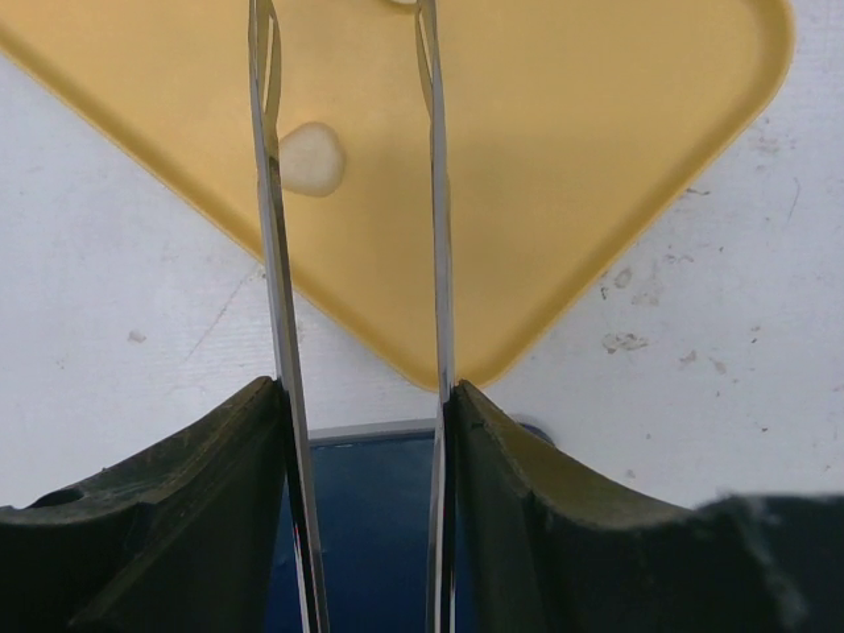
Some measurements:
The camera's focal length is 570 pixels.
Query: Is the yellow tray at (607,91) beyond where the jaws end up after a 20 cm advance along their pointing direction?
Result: No
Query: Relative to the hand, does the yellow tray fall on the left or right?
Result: right
